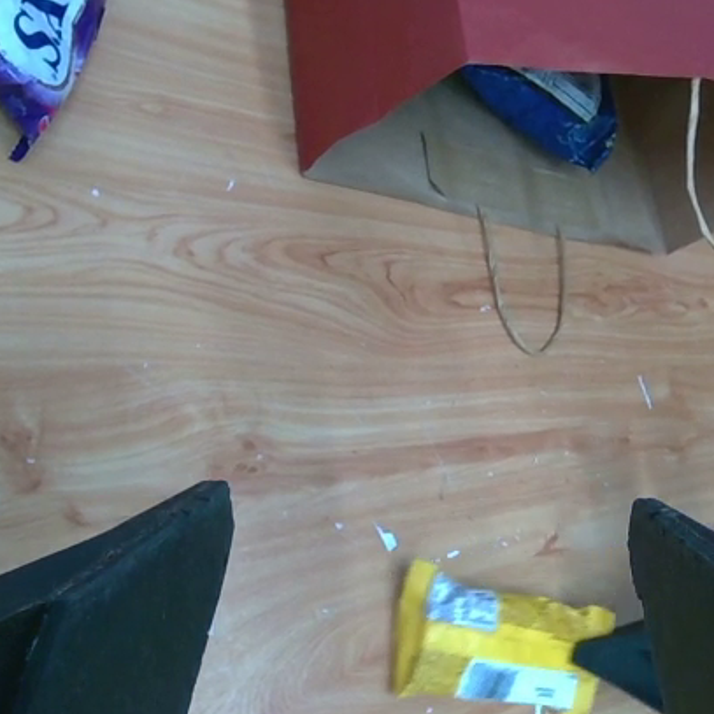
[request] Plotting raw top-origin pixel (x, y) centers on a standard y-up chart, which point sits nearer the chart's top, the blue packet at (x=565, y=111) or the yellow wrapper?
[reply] the yellow wrapper
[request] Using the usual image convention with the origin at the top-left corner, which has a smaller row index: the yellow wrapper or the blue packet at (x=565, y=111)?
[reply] the blue packet
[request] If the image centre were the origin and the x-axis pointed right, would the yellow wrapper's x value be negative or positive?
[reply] positive
